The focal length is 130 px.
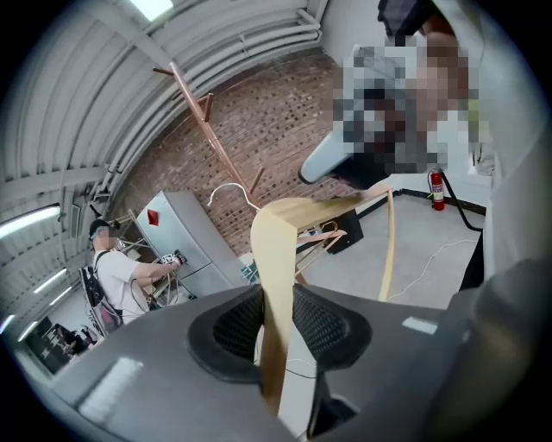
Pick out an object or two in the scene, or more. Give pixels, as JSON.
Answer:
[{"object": "hanger", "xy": [273, 260]}]

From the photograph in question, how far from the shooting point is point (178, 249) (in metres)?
1.10

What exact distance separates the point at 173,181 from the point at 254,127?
4.203 ft

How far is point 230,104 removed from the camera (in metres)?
1.25

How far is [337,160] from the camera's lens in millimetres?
119

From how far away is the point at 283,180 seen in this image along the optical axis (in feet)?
5.07

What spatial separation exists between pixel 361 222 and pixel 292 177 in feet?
3.70

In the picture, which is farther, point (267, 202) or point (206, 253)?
point (267, 202)

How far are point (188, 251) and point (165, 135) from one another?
164.1cm

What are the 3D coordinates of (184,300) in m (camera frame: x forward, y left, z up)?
(1.510, 1.339, -1.208)

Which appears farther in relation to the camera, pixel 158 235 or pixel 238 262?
pixel 238 262

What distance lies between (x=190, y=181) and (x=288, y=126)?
142.0 cm

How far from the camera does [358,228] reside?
128.7 centimetres

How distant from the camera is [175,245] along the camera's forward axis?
3.589ft

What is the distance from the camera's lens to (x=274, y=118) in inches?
52.14

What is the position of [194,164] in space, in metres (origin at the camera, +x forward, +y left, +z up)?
(1.441, 1.025, 0.704)

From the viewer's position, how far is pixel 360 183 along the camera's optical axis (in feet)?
0.51
